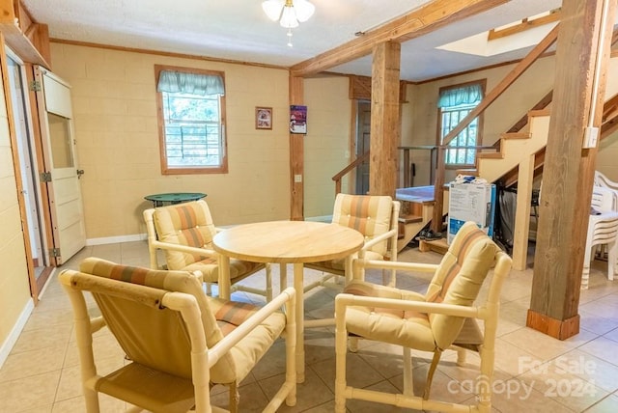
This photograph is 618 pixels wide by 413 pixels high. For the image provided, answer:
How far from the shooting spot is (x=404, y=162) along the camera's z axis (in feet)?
21.4

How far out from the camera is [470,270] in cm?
137

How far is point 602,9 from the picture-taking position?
1.95m

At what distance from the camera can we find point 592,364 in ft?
6.54

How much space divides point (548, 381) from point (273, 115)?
451cm

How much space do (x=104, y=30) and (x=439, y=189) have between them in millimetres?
4000

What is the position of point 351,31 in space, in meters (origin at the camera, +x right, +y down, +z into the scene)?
(0.44, -1.79, 3.64)

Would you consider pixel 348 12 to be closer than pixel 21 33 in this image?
No

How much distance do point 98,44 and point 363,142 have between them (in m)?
4.08

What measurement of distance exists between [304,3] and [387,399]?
255 centimetres

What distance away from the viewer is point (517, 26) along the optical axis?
4457 mm

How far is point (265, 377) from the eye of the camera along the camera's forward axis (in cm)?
189

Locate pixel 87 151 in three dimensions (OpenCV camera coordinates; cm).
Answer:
(-267, -66, 430)

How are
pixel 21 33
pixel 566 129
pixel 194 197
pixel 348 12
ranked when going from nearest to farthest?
pixel 566 129 < pixel 21 33 < pixel 348 12 < pixel 194 197

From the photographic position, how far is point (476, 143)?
5.75m

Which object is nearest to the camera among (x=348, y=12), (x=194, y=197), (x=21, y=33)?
(x=21, y=33)

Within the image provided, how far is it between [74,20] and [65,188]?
5.47ft

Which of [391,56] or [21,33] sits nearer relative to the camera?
[21,33]

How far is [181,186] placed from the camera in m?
4.87

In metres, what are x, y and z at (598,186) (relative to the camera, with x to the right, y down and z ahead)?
(2.97, -0.20, 3.66)

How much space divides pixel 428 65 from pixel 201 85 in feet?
10.7

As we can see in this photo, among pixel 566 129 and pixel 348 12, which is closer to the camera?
pixel 566 129

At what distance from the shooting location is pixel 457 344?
1.53m
